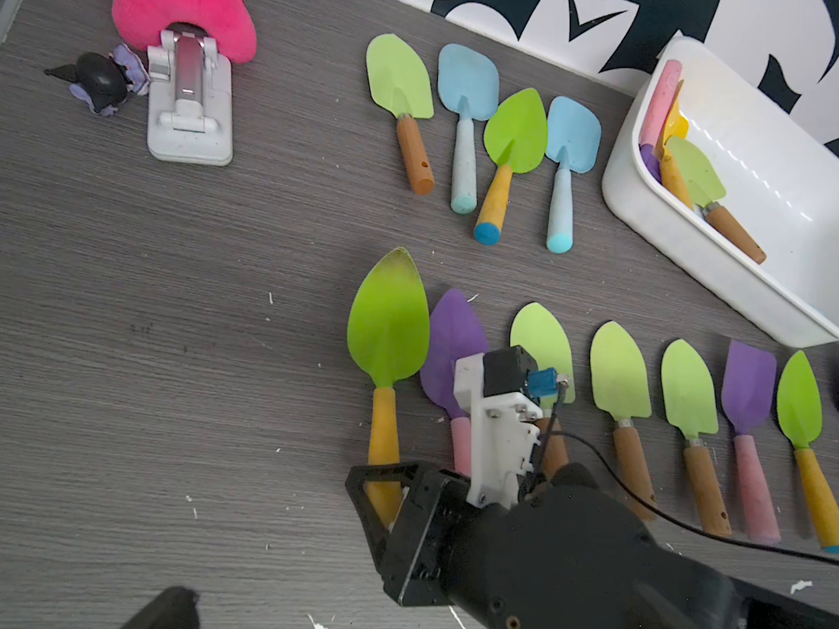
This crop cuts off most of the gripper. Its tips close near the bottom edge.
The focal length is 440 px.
Query: does the purple shovel at pixel (453, 343) fall within 15 centimetres of gripper tips
A. Yes
B. No
Result: B.
